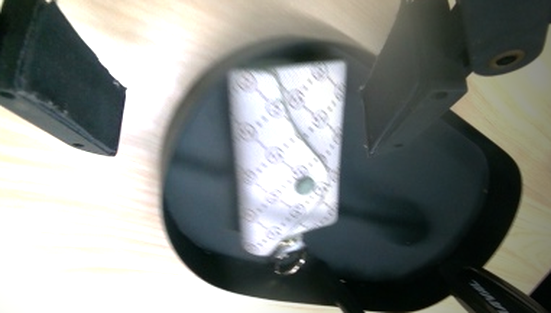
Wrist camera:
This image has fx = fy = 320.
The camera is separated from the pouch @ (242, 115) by 0.146 m.
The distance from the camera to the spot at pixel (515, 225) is 0.331 m.
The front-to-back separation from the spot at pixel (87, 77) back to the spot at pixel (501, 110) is 0.165 m.
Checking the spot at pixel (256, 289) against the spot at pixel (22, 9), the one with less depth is the spot at pixel (22, 9).
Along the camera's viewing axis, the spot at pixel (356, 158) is 0.211 m out.
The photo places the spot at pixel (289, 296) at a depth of 0.206 m.
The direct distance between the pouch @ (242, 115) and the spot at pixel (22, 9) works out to 0.090 m.
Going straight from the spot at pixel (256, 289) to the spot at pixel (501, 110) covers 0.228 m.
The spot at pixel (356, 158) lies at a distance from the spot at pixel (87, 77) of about 0.167 m.
